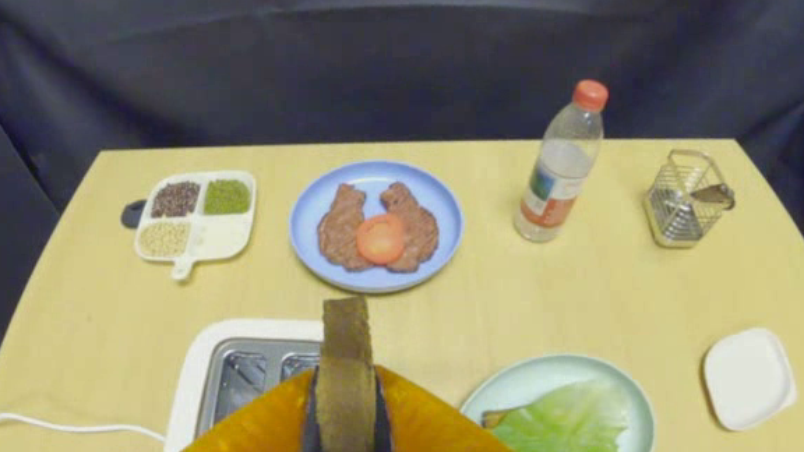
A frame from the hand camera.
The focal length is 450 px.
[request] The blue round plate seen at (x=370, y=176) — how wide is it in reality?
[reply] I'd say 0.200 m.
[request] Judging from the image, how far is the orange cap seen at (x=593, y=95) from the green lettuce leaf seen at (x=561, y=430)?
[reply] ~0.352 m
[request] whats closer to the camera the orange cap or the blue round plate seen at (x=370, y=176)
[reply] The orange cap is in front.
